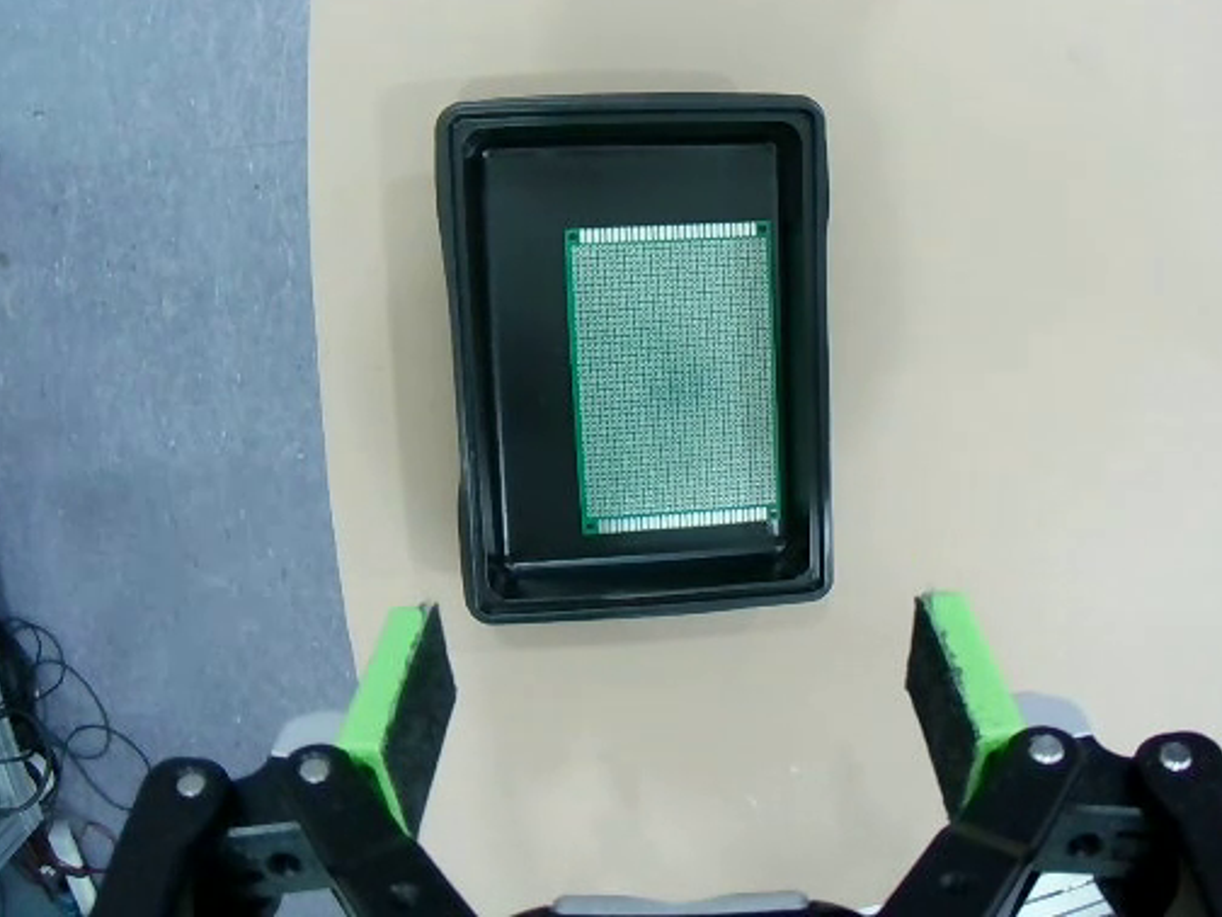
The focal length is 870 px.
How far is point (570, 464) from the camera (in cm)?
33.7
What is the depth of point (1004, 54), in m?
0.35
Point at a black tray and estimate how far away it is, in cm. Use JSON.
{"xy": [529, 171], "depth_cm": 32.4}
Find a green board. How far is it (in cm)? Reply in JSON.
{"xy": [670, 304], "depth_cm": 33.5}
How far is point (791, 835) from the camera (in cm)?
36.7
